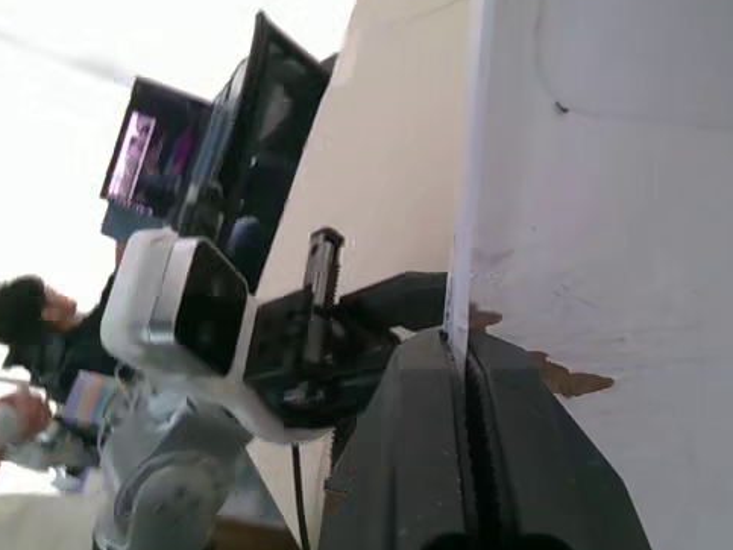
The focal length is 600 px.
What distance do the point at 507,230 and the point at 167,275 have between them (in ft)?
0.441

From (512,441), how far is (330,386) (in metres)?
0.175

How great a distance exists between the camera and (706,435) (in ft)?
0.336

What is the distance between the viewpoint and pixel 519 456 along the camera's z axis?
64mm

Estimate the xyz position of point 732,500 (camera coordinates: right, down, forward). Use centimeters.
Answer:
(6.5, 4.0, 10.1)

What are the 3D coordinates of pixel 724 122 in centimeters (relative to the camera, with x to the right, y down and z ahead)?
(7.1, -3.0, 11.5)

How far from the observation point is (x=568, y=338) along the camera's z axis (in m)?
0.104

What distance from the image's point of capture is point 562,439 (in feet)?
0.217

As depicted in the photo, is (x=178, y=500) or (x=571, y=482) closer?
(x=571, y=482)

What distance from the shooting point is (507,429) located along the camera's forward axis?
0.219 ft

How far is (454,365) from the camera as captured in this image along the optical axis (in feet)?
0.268

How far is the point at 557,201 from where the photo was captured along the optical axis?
0.359ft

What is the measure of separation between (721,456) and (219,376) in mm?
173

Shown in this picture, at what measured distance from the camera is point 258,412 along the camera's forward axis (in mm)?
242

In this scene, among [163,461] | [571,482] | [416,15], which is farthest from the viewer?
[416,15]

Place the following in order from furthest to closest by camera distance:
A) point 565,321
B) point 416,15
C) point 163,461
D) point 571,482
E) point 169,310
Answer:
point 416,15 → point 163,461 → point 169,310 → point 565,321 → point 571,482

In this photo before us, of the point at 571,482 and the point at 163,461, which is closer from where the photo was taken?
the point at 571,482

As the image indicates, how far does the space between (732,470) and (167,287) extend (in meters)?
0.168

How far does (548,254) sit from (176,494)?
0.766 feet

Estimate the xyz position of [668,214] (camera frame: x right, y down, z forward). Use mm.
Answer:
(57, -11, 111)

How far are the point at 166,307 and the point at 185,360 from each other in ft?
0.073

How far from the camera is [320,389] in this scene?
0.237 metres

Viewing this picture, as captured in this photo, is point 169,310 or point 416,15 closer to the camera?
point 169,310
